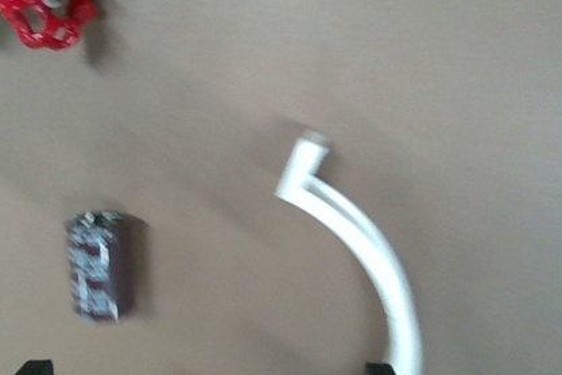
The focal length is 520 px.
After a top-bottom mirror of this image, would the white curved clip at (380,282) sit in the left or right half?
Right
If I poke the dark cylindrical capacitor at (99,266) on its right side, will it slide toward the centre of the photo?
No
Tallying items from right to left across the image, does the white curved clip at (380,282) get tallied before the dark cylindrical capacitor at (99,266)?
Yes
